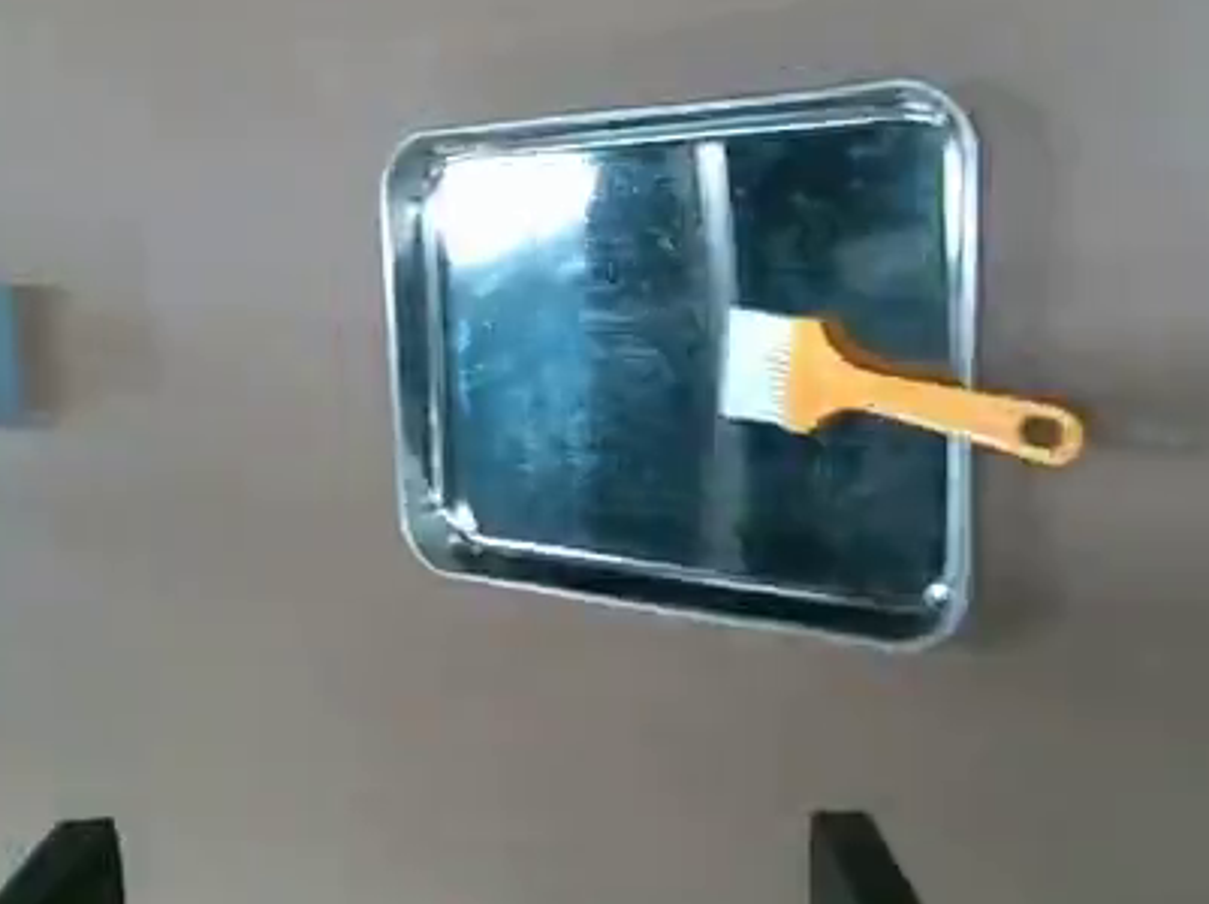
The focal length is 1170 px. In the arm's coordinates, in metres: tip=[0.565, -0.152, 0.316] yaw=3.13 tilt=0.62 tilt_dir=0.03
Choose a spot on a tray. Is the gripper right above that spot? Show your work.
Tray: pixel (574, 254)
Going straight down, the gripper lands at: (1039, 460)
Offset right in the image ≈ -0.194 m
Offset up in the image ≈ 0.072 m
Image right, in the arm's axes = (cos(yaw), sin(yaw)) = (cos(3.13), sin(3.13)) = (-1.000, 0.012)
Image up, in the arm's axes = (-sin(yaw), cos(yaw)) = (-0.012, -1.000)
Move = offset right × image right + offset up × image up = -0.194 × (-1.000, 0.012) + 0.072 × (-0.012, -1.000) = (0.193, -0.074) m
Goal = tip + move = (0.565, -0.152) + (0.193, -0.074) = (0.758, -0.226) m
Length of the move = √(0.193² + (-0.074)²) = 0.207 m
Lined up (within 0.02 m)? 0.207 ≥ 0.02, so no
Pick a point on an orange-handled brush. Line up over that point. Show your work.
Orange-handled brush: pixel (794, 378)
Going straight down, the gripper lands at: (1039, 460)
Offset right in the image ≈ -0.088 m
Offset up in the image ≈ 0.025 m
Image right, in the arm's axes = (cos(yaw), sin(yaw)) = (cos(3.13), sin(3.13)) = (-1.000, 0.012)
Image up, in the arm's axes = (-sin(yaw), cos(yaw)) = (-0.012, -1.000)
Move = offset right × image right + offset up × image up = -0.088 × (-1.000, 0.012) + 0.025 × (-0.012, -1.000) = (0.088, -0.026) m
Goal = tip + move = (0.565, -0.152) + (0.088, -0.026) = (0.653, -0.178) m
Length of the move = √(0.088² + (-0.026)²) = 0.092 m
Lined up to begin with (within 0.02 m)? 0.092 ≥ 0.02, so no
